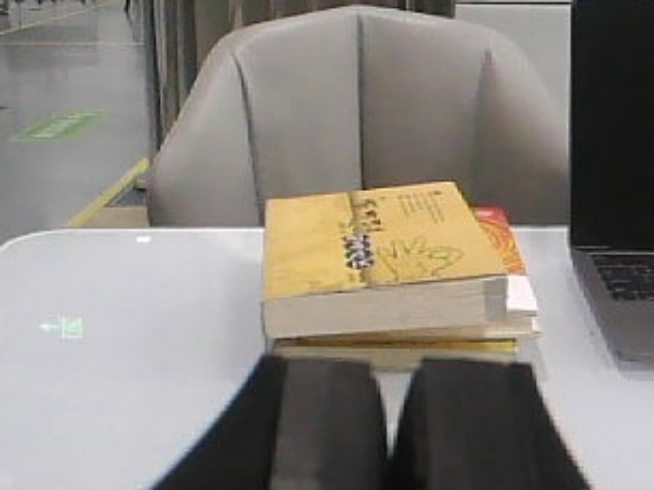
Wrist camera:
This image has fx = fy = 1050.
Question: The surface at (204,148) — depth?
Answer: Approximately 45.6 in.

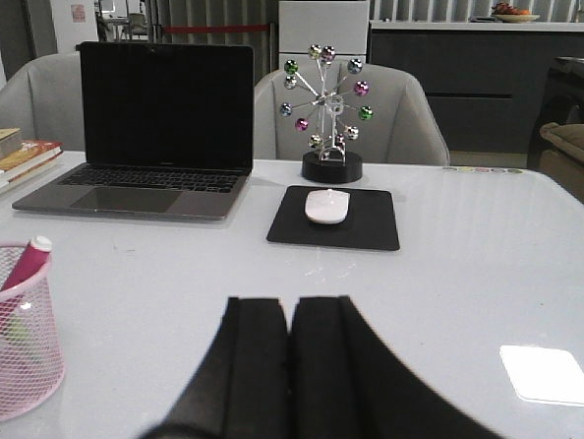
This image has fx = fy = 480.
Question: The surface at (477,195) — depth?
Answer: Approximately 30.5 in.

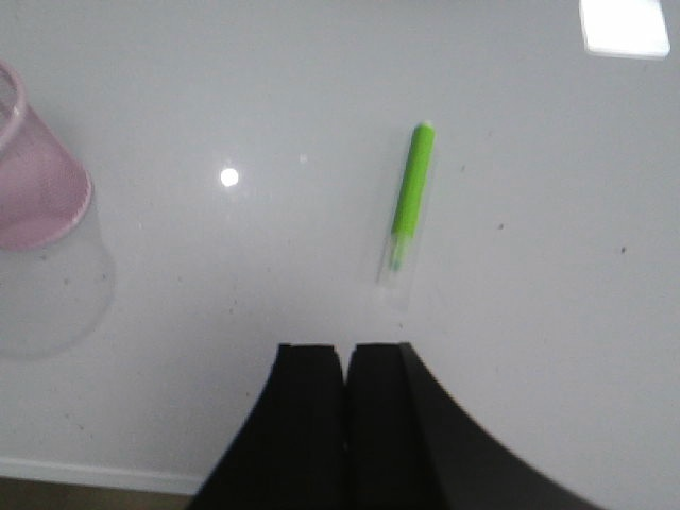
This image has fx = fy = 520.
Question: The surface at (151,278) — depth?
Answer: Approximately 13.6 in.

